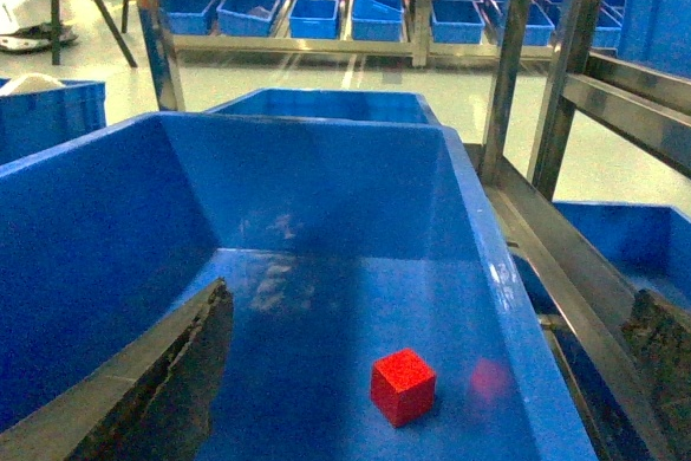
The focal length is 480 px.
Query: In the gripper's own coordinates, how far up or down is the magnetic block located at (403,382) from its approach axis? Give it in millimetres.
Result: Down by 224 millimetres.
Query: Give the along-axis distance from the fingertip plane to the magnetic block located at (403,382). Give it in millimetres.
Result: 154 millimetres.
